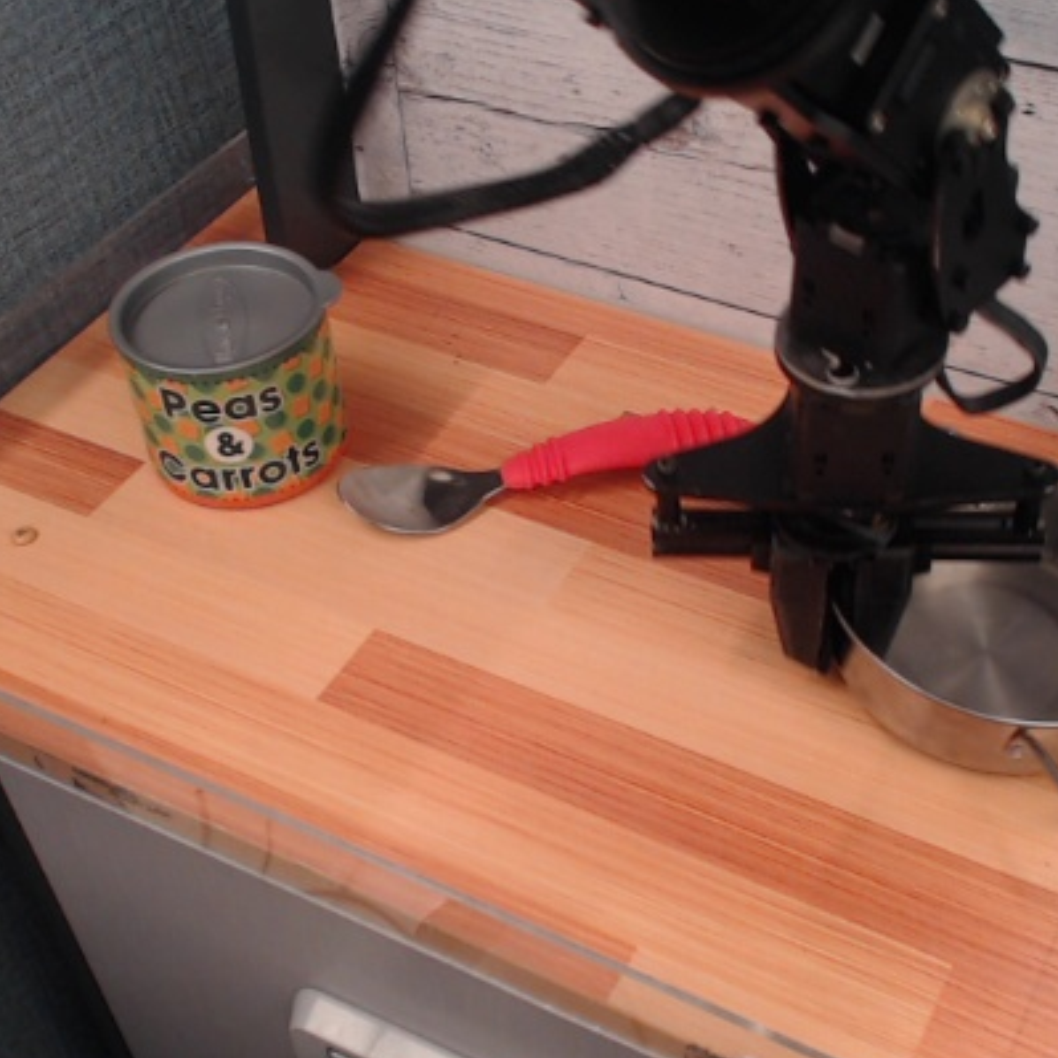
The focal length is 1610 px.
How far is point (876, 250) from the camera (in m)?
0.345
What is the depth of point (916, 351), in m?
0.371
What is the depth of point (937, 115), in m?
0.310
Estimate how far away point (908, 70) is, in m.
0.294
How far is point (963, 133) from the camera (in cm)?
31.7
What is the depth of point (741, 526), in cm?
42.4
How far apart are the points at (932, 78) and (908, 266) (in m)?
0.051
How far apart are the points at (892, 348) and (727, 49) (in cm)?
12.1
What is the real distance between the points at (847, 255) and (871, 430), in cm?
5.0
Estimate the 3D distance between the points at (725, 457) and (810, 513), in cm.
2.9
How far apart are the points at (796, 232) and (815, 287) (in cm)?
1.5
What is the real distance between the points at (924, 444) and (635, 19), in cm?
18.1
